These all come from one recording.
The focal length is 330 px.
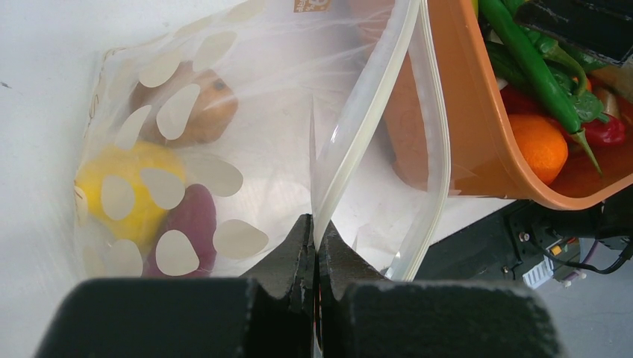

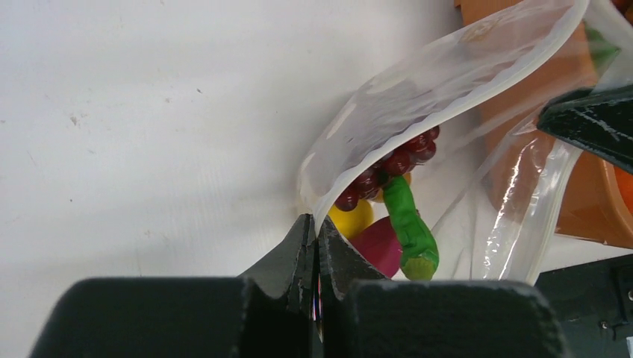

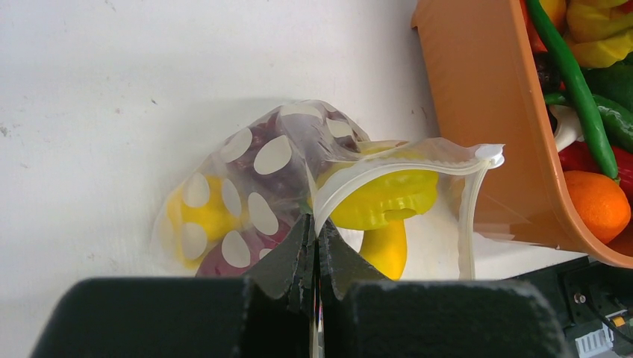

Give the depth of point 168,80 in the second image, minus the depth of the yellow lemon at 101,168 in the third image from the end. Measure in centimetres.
12.3 cm
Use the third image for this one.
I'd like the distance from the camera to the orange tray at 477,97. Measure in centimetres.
31.6 cm
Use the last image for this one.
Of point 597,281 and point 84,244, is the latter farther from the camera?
no
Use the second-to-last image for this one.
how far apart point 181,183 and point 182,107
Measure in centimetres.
8.6 cm
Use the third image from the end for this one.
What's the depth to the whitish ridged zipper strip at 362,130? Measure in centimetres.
12.2 cm
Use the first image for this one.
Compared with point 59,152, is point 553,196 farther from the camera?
no
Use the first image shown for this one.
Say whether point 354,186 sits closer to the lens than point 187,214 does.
no
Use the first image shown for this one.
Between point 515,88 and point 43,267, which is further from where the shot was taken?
point 515,88
